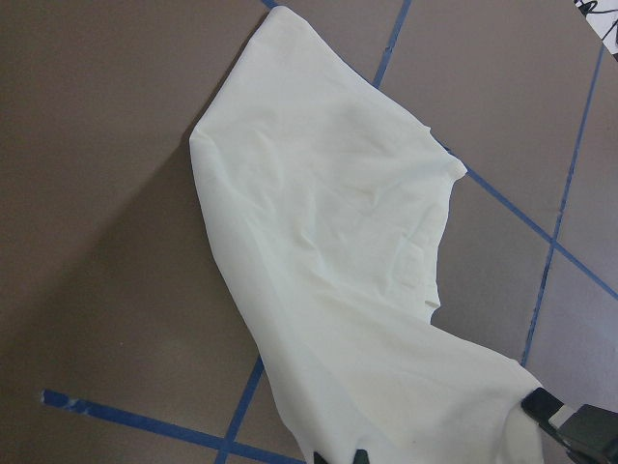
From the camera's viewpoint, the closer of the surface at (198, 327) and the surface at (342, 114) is the surface at (198, 327).
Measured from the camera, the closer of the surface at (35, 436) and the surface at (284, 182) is the surface at (35, 436).
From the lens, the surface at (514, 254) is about 63.4cm away.
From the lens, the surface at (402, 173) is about 51.9cm away.
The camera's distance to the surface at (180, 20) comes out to 39.1cm.
